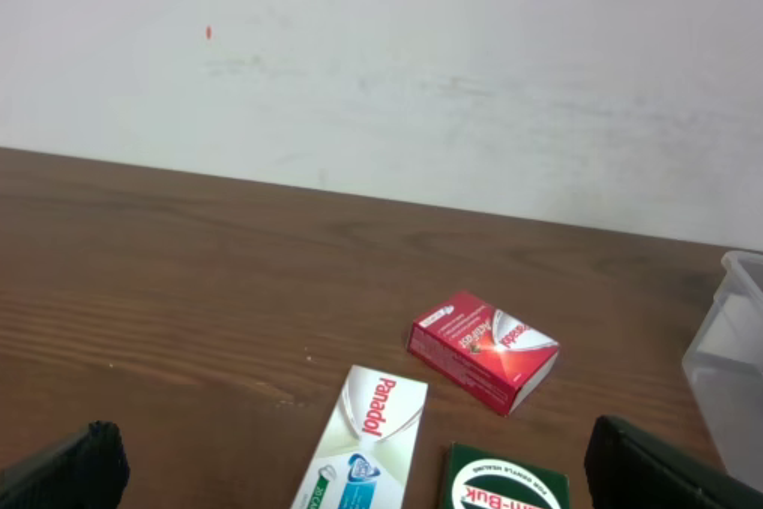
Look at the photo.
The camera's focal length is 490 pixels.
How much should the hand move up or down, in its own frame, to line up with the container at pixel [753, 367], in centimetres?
In the tool frame, the vertical correction needed to align with the container at pixel [753, 367] is 11.3 centimetres down.
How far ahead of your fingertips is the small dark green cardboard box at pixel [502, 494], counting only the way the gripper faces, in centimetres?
10.3 centimetres in the pointing direction.
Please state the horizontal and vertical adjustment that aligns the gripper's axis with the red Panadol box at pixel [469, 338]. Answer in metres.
It's 0.089 metres right and 0.123 metres down in the gripper's frame.
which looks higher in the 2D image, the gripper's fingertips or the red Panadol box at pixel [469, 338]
The red Panadol box at pixel [469, 338] is higher in the 2D image.
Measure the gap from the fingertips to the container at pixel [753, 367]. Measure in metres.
Looks like 0.327 metres.
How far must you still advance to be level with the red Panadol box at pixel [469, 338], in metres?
About 0.220 metres along the axis.
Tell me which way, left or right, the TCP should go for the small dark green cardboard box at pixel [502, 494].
Right, judging by the image.
